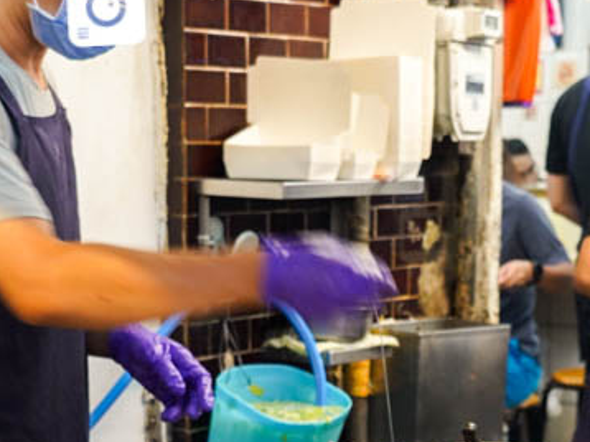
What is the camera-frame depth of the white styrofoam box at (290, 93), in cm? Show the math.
Edge pixels: (247, 98), (346, 98)
Physical span across the view ≈ 27.7 cm
Span in the image = 346 − 247 = 99 px
Focal length ≈ 1500 px
Distance = focal length × physical span / span in the image = 1500 × 27.7 / 99 = 419.7 cm
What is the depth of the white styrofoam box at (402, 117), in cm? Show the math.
Edge pixels: (387, 54), (387, 180)
Physical span across the view ≈ 35.4 cm
Span in the image = 180 − 54 = 126 px
Distance = focal length × physical span / span in the image = 1500 × 35.4 / 126 = 421.4 cm
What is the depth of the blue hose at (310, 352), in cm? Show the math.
Edge pixels: (285, 306), (325, 404)
Physical span across the view ≈ 27.3 cm
Span in the image = √((325 − 285)² + (404 − 306)²) = 106 px
Distance = focal length × physical span / span in the image = 1500 × 27.3 / 106 = 386.3 cm
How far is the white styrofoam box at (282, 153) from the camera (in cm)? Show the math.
Edge pixels: (222, 152), (342, 156)
Physical span across the view ≈ 32.5 cm
Span in the image = √((342 − 222)² + (156 − 152)²) = 120 px
Distance = focal length × physical span / span in the image = 1500 × 32.5 / 120 = 406.2 cm
